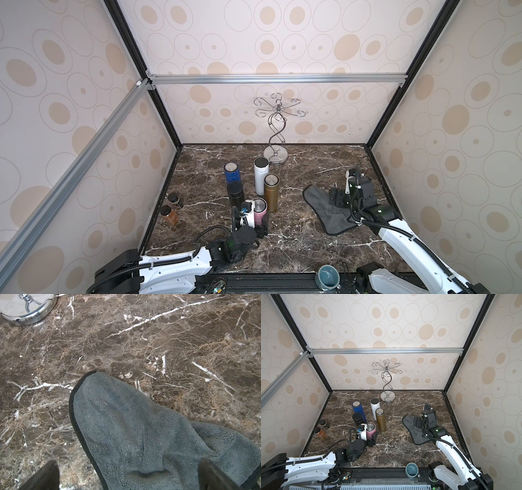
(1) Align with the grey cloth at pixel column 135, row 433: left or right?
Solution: right
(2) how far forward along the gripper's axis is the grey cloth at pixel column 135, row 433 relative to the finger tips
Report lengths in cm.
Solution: 12.2
